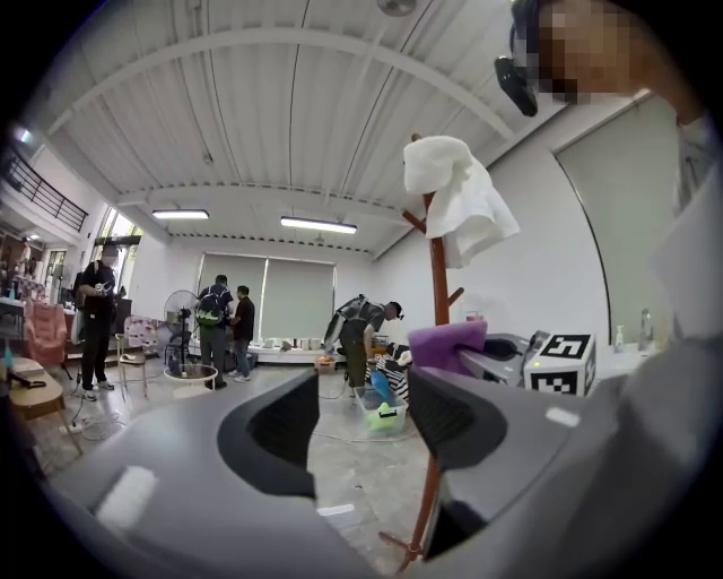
From the camera, how far is the purple cloth near (449, 345)?
=> 0.25 m
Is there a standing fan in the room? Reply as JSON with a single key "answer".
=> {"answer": "yes"}
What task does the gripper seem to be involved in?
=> Hanging or removing cloths on a rack
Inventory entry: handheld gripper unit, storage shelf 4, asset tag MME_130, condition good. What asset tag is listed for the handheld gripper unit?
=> The handheld gripper unit's asset tag is MME_130.
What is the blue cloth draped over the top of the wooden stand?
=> It's white, not blue; it looks like a towel.
